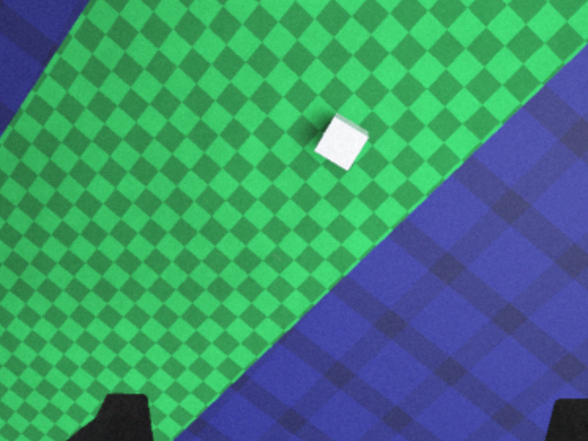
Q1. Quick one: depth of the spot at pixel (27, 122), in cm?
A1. 35.2 centimetres.

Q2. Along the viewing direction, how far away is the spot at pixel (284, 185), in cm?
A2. 34.4 centimetres.

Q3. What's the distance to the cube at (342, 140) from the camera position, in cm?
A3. 31.0 centimetres.

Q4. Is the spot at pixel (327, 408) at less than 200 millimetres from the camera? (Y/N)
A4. N.

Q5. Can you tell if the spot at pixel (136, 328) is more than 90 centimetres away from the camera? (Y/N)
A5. N.

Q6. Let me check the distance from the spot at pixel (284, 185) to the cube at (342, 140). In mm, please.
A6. 51 millimetres.

